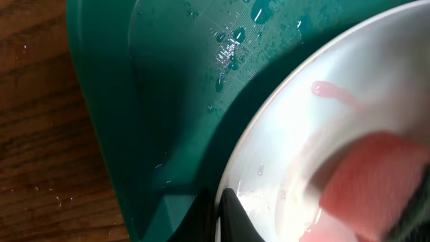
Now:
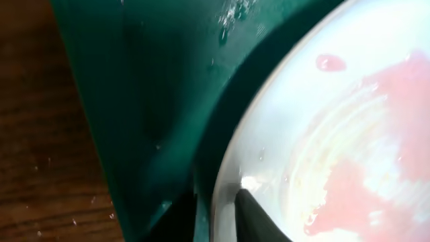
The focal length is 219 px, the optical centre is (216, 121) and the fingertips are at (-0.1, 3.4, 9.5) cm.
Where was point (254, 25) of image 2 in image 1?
[245, 72]
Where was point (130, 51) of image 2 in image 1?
[140, 97]
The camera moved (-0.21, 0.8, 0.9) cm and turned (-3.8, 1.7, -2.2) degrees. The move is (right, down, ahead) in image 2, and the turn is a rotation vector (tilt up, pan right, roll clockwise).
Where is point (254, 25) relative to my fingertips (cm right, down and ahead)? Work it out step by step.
Match in image 1: (245, 72)
Lens distortion: small
With the camera's turn undone = (245, 72) rotated by (3.8, -1.7, 2.2) degrees = (241, 58)
Shift in y = 58 - 25 = 33 px
Pixels from centre = 58 - 121 = -63 px
Depth = (focal length × move down - pixels from centre × move ahead) / shift = (219 × 0.8 - (-63) × 0.9) / 33 = (175.2 - (-56.7)) / 33 = 231.9 / 33 = 7.0 cm
Right of the camera = (x - centre x) × depth / focal length = (254 - 216) × 7.0 / 219 = 1.2 cm
Down from the camera = (y - centre y) × depth / focal length = (25 - 121) × 7.0 / 219 = -3.1 cm
Offset = (right, down, depth) - fingertips = (1.2, -3.1, 7.0) - (-0.1, 3.4, 9.5) = (1.3, -6.5, -2.5) cm
Between the fingers? no
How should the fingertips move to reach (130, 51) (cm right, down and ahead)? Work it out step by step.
Match in image 1: (140, 97)
Lens distortion: small
With the camera's turn undone = (140, 97) rotated by (3.8, -1.7, 2.2) degrees = (133, 79)
Shift in y = 79 - 51 = 28 px
Pixels from centre = 79 - 121 = -42 px
Depth = (focal length × move down - pixels from centre × move ahead) / shift = (219 × 0.8 - (-42) × 0.9) / 28 = (175.2 - (-37.8)) / 28 = 213 / 28 = 7.6 cm
Right of the camera = (x - centre x) × depth / focal length = (130 - 216) × 7.6 / 219 = -3.0 cm
Down from the camera = (y - centre y) × depth / focal length = (51 - 121) × 7.6 / 219 = -2.4 cm
Offset = (right, down, depth) - fingertips = (-3.0, -2.4, 7.6) - (-0.1, 3.4, 9.5) = (-2.9, -5.8, -1.9) cm
Between the fingers? no
